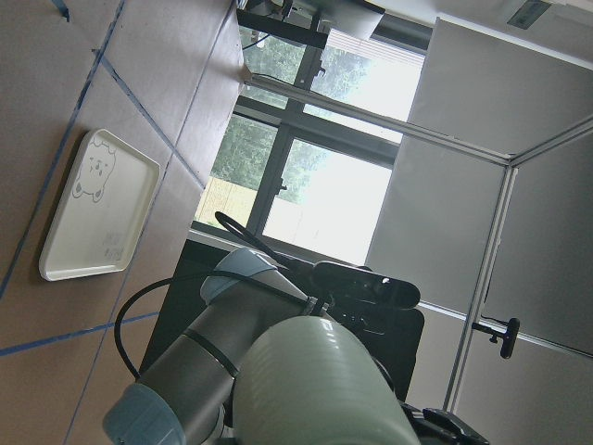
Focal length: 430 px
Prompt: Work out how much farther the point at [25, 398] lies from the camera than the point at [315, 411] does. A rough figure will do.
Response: 51 centimeters

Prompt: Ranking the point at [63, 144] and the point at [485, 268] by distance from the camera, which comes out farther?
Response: the point at [485, 268]

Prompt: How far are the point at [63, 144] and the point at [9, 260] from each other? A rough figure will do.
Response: 15 centimeters

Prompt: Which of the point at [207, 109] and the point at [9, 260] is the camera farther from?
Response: the point at [207, 109]

